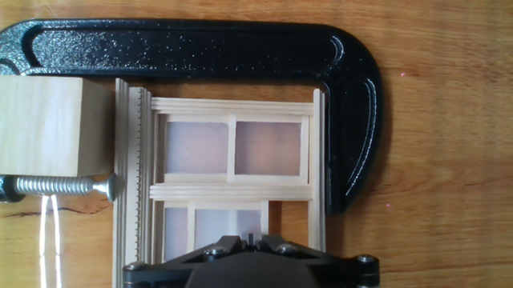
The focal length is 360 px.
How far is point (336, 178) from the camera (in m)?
0.25
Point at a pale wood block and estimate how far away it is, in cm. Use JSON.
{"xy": [58, 108], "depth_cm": 22.2}
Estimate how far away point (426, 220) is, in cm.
27.5
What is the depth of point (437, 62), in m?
0.28
